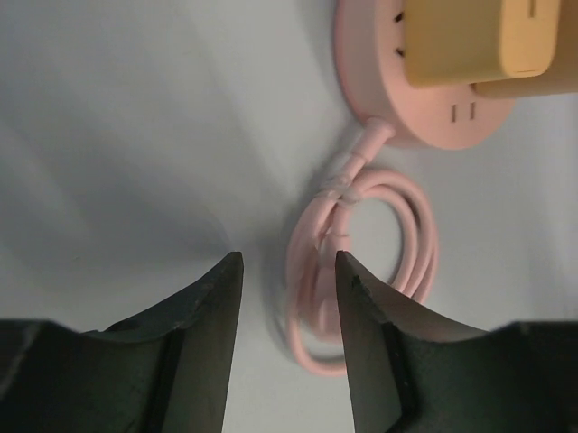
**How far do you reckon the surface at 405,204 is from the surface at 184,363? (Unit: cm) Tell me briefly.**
Just about 14.7 cm.

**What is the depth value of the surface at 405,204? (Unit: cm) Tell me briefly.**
Looks like 18.7 cm.

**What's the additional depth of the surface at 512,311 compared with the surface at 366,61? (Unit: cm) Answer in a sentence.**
The surface at 512,311 sits 13.0 cm further back.

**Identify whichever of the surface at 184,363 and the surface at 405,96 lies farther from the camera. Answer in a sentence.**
The surface at 405,96 sits farther back.

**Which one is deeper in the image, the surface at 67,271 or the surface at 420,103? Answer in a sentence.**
The surface at 420,103 is further.

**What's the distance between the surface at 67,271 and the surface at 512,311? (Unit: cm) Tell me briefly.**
29.7 cm or so.

